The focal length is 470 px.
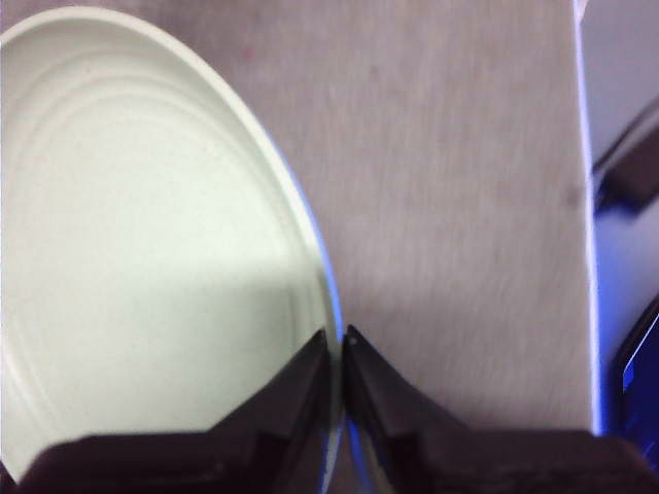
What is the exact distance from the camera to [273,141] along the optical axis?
1.183ft

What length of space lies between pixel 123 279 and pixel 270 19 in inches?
12.37

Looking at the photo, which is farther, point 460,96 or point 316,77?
point 316,77

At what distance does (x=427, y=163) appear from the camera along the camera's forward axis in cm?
29.4

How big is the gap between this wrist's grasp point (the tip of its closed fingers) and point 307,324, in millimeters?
19

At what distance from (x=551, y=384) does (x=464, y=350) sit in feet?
0.142

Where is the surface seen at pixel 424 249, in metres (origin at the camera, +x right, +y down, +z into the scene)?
(0.052, 0.001, 0.276)

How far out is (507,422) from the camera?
22.9cm

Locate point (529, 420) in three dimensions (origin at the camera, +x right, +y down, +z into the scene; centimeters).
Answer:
(9.2, 8.3, 22.5)

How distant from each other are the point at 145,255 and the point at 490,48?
24.9cm

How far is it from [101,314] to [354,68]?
9.81 inches

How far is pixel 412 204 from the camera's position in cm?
28.9

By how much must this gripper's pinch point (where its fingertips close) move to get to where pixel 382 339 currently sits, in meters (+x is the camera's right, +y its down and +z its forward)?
(0.026, 0.026, 0.137)

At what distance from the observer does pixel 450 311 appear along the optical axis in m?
0.258

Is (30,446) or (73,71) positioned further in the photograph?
(30,446)

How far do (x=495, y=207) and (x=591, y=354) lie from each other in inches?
3.57

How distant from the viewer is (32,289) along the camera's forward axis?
0.660ft

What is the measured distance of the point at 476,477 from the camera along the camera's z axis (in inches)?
2.04

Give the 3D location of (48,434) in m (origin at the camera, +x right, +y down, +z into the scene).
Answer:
(-0.125, 0.081, 0.203)

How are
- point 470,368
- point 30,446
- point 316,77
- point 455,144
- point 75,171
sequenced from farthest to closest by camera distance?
point 316,77 → point 455,144 → point 470,368 → point 30,446 → point 75,171

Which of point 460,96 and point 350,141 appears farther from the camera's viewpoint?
point 350,141

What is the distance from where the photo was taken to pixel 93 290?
0.189 meters

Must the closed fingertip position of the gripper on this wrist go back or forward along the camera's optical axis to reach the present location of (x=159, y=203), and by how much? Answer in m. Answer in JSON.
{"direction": "forward", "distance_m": 0.032}

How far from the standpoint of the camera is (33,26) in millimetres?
144

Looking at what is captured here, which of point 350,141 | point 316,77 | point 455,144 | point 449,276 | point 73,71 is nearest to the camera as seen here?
point 73,71

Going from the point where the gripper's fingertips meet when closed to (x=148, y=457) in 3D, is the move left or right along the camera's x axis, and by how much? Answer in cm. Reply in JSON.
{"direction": "left", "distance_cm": 2.2}

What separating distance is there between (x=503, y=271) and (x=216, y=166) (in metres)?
0.169
